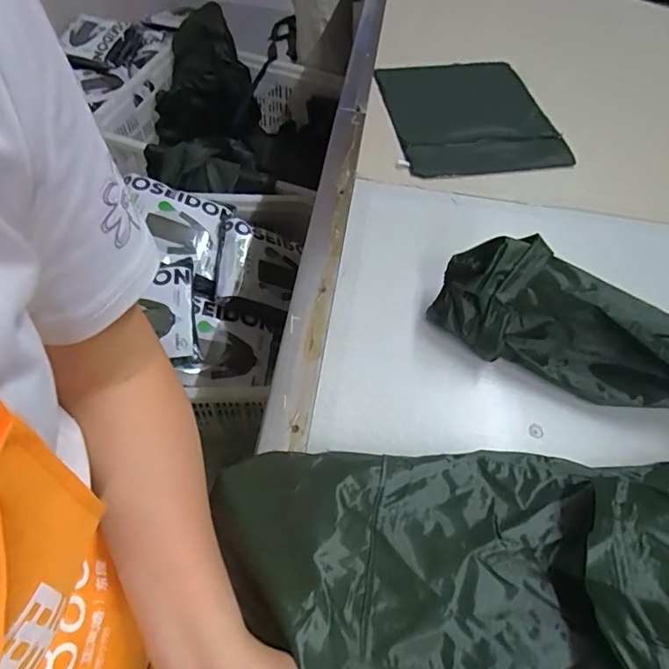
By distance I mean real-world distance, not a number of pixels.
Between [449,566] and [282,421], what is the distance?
0.205 m

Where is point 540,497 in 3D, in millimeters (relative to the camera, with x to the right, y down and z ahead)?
(186, 147, 447)

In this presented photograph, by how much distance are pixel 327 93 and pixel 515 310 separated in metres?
1.249

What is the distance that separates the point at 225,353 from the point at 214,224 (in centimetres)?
31.8

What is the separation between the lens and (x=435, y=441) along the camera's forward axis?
51.6 centimetres

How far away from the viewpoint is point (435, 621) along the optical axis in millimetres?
381

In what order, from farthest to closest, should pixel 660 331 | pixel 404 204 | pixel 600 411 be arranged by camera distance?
pixel 404 204
pixel 600 411
pixel 660 331

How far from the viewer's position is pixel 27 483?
0.192 metres

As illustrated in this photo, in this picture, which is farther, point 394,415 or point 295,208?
point 295,208

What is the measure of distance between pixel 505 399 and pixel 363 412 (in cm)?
16.1

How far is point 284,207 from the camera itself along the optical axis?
1299 millimetres

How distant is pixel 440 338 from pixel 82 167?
17.22 inches

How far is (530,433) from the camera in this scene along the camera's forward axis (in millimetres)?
530

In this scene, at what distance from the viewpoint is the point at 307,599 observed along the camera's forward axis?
360 mm

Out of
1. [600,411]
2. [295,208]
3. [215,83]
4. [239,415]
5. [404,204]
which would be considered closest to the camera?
[600,411]

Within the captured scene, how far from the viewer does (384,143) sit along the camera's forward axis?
0.773 metres

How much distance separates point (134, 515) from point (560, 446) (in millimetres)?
417

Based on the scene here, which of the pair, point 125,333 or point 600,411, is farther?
point 600,411

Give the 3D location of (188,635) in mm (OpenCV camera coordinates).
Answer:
(-88, 180, 297)

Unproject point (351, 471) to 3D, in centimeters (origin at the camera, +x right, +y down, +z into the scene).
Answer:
(1.5, 11.9, 43.1)

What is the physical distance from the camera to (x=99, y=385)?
313 millimetres

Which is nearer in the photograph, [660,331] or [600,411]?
[660,331]

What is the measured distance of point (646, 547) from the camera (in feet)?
1.445
